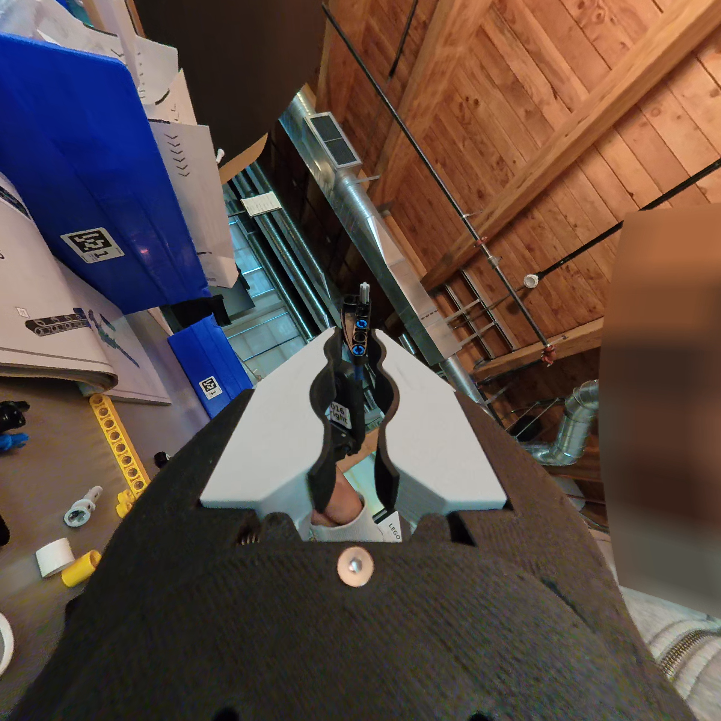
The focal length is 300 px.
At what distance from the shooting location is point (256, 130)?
52.3 cm

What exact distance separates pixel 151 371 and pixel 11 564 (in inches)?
11.25

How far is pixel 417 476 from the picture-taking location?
0.225 ft

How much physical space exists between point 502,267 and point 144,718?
3395 millimetres

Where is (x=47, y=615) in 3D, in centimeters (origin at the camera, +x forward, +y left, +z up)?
(8.8, 9.1, -7.4)

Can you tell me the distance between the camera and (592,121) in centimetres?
168.6

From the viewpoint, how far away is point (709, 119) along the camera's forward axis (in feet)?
5.216

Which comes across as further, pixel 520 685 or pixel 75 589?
pixel 75 589

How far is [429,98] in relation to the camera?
8.566 ft

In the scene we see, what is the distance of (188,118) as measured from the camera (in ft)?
0.759

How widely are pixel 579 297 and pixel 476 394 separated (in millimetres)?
1216

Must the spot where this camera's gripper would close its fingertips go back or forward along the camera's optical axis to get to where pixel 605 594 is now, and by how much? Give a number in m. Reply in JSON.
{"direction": "back", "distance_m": 0.102}

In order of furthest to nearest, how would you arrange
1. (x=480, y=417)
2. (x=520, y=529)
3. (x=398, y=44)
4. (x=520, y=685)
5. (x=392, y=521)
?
(x=398, y=44)
(x=392, y=521)
(x=480, y=417)
(x=520, y=529)
(x=520, y=685)

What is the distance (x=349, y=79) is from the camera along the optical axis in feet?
10.914

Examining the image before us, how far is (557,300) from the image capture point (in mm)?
2669

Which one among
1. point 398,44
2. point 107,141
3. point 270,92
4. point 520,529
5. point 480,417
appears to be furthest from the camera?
point 398,44

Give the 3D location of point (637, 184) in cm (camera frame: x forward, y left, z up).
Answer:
(191.8, -175.6, 111.3)

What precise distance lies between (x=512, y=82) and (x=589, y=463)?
10.539ft

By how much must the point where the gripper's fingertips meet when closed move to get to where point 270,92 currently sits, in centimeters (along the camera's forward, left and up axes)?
(35.7, 15.2, 43.6)

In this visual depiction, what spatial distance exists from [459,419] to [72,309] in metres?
0.201

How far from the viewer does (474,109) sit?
251.2 cm

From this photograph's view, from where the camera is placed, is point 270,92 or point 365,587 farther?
point 270,92

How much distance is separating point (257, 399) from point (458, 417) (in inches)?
2.33

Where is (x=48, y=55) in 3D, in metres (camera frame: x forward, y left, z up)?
(0.144, 0.149, 0.145)

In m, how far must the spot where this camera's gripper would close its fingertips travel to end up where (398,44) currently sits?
3.943

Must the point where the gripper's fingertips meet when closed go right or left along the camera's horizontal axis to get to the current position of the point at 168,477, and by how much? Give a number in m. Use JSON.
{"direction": "left", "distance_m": 0.043}

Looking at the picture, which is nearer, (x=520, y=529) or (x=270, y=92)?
(x=520, y=529)
